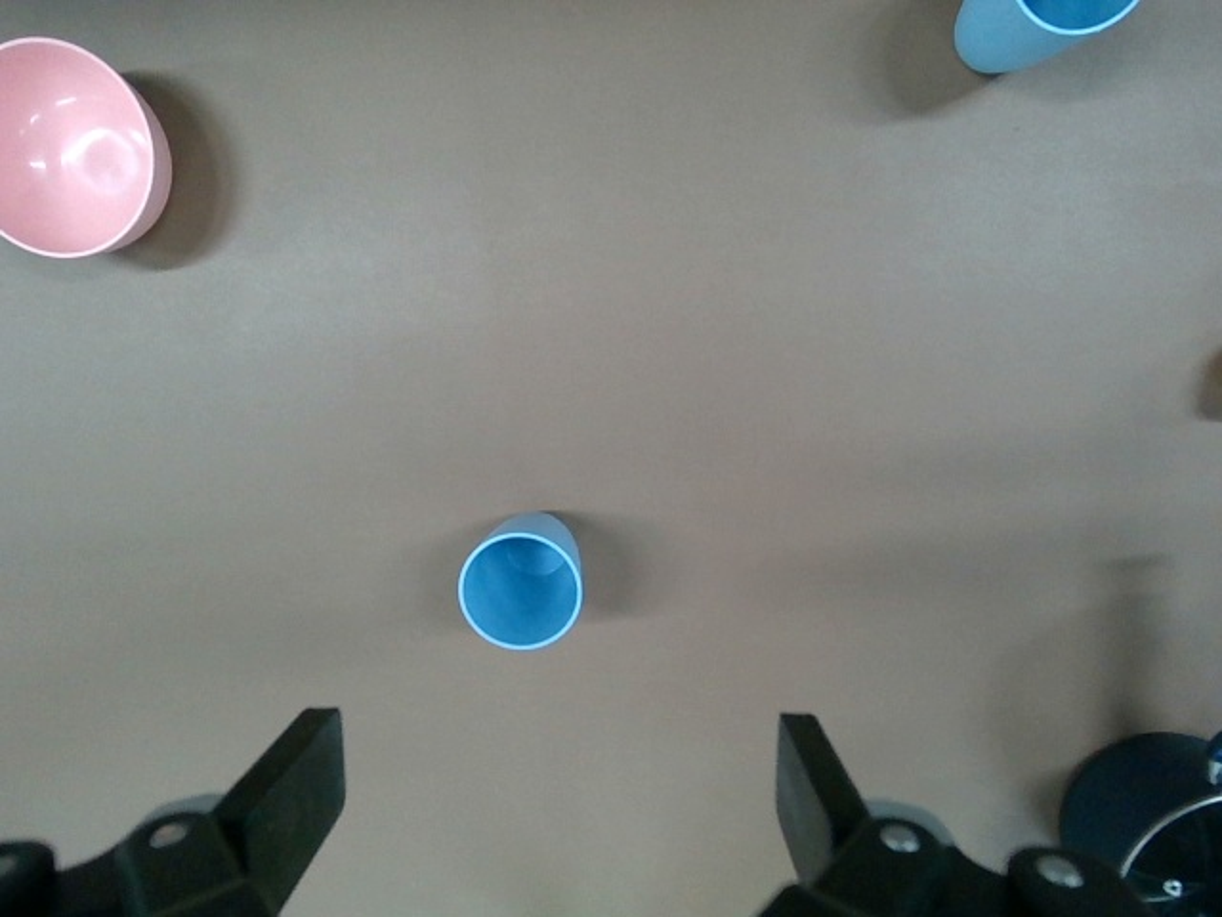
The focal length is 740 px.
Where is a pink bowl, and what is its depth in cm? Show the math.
Position in the image: (83, 142)
Edge pixels: (85, 50), (85, 255)
Span in pixels = 255 − 50 = 205 px
Physical span ≈ 13.2 cm
Depth = focal length × physical span / span in pixels = 740 × 13.2 / 205 = 47.6 cm
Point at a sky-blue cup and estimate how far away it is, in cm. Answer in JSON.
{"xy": [520, 581], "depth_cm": 55.1}
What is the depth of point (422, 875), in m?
0.627
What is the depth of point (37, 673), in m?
0.606
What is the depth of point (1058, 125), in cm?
50.4
